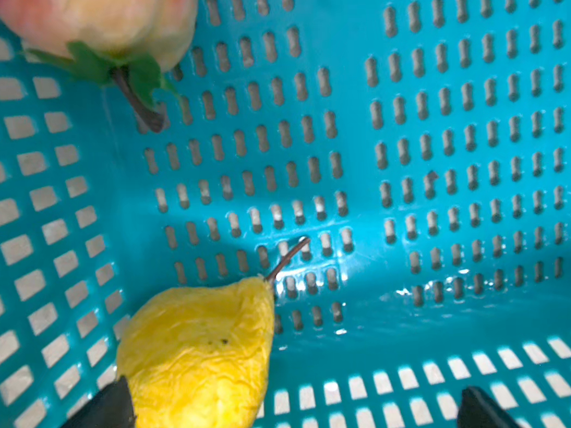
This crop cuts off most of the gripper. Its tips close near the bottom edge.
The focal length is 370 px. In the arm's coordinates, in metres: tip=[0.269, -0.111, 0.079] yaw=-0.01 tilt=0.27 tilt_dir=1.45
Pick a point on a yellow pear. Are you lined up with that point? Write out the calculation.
Yellow pear: at (199, 336)
Going straight down, the gripper lands at: (284, 292)
Error right in the image ≈ -0.028 m
Error up in the image ≈ 0.005 m (measured in the arm's xy plane; from this camera angle, the point appears below the landing spot)
Image right, in the arm's axes = (cos(yaw), sin(yaw)) = (cos(-0.01), sin(-0.01)) = (1.000, -0.010)
Image up, in the arm's axes = (-sin(yaw), cos(yaw)) = (0.010, 1.000)
Move = error right · image right + error up · image up = -0.028 · (1.000, -0.010) + 0.005 · (0.010, 1.000) = (-0.028, 0.005) m
Target = tip + move = (0.269, -0.111) + (-0.028, 0.005) = (0.241, -0.106) m
Length of the move = √((-0.028)² + 0.005²) = 0.028 m
Lined up (within 0.02 m)? 0.028 ≥ 0.02, so no
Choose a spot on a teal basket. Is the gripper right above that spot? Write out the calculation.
Teal basket: at (508, 85)
Going straight down, the gripper lands at: (284, 292)
Error right in the image ≈ 0.087 m
Error up in the image ≈ 0.081 m
Image right, in the arm's axes = (cos(yaw), sin(yaw)) = (cos(-0.01), sin(-0.01)) = (1.000, -0.010)
Image up, in the arm's axes = (-sin(yaw), cos(yaw)) = (0.010, 1.000)
Move = error right · image right + error up · image up = 0.087 · (1.000, -0.010) + 0.081 · (0.010, 1.000) = (0.088, 0.080) m
Target = tip + move = (0.269, -0.111) + (0.088, 0.080) = (0.357, -0.031) m
Length of the move = √(0.088² + 0.080²) = 0.119 m
Lined up (within 0.02 m)? 0.119 ≥ 0.02, so no
